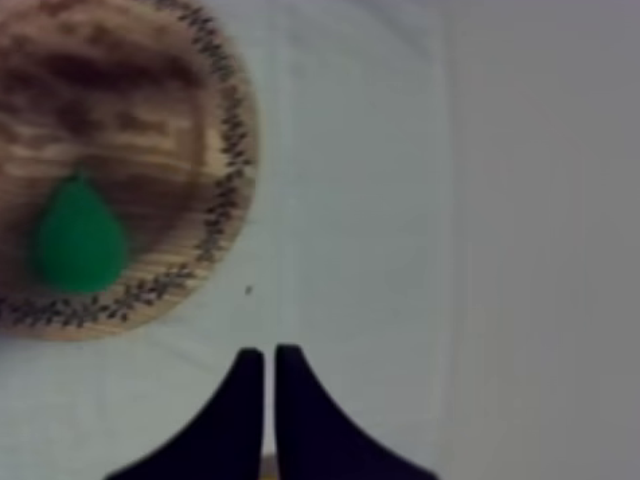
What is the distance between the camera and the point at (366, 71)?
476 mm
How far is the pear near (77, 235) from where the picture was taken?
309 mm
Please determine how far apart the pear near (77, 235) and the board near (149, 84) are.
137 mm
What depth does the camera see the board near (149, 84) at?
374 mm
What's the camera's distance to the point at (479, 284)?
540 mm
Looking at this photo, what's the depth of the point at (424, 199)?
523 mm
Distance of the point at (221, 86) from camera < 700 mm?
Yep
